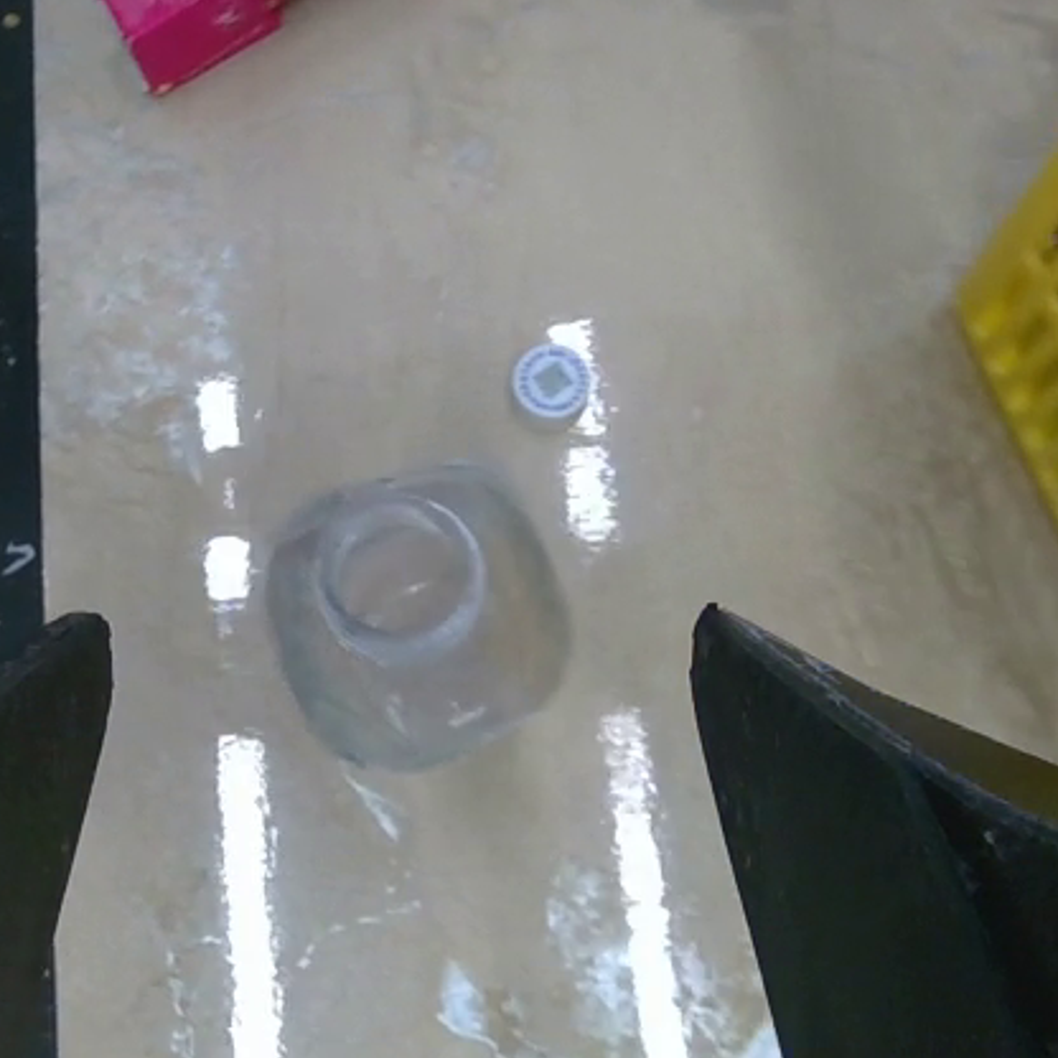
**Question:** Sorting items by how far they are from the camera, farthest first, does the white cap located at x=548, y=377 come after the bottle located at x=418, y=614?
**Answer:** no

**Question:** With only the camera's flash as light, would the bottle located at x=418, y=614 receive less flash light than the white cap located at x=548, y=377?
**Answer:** no

